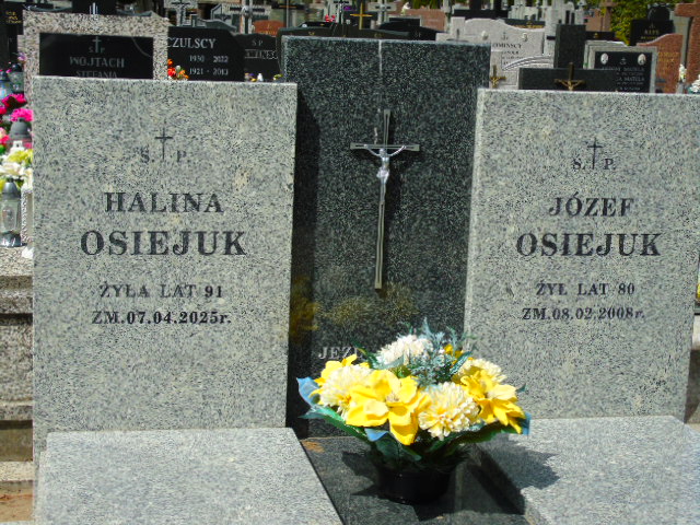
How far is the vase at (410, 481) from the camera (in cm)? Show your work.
Endpoints: (374, 465), (455, 469)
Physical size ≈ 16.6 cm
Apparent size = √((455 - 374)² + (469 - 465)²) = 81 px
Focal length ≈ 1250 px
Distance = focal length · physical size / apparent size = 1250 · 16.6 / 81 = 256.2 cm
